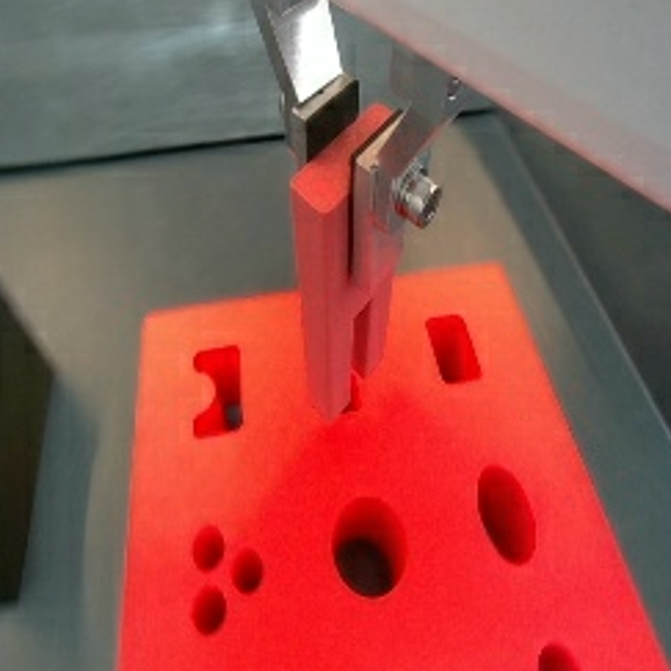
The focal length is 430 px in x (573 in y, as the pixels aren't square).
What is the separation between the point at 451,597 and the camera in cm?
19.4

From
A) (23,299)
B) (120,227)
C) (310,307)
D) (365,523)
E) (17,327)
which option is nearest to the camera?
(310,307)

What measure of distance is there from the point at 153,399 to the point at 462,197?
0.293 meters

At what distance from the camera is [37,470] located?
264 mm

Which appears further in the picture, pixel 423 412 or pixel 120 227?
pixel 120 227

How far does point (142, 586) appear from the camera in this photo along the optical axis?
0.626ft

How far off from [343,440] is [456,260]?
7.22 inches

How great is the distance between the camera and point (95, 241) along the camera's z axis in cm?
35.3

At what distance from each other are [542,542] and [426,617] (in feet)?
0.209

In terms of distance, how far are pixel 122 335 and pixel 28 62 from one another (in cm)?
22.0

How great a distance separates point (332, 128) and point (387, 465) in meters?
0.135

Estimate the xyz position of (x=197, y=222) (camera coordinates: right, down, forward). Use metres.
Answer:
(-0.119, -0.073, 0.367)

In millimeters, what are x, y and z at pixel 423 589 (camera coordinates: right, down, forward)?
(40, 86, 195)

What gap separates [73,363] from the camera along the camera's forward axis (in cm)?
30.0

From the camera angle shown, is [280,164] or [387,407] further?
[280,164]

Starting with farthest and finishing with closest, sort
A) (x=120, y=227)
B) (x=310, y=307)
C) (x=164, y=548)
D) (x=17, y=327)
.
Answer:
(x=120, y=227)
(x=17, y=327)
(x=164, y=548)
(x=310, y=307)

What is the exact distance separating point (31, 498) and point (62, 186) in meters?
0.225

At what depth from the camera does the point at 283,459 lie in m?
0.221

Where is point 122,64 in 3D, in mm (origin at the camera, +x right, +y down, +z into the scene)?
(-195, -186, 385)

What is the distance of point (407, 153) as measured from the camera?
0.114 m

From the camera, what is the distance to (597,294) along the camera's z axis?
1.127ft

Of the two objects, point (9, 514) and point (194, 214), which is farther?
point (194, 214)

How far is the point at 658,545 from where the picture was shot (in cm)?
25.8
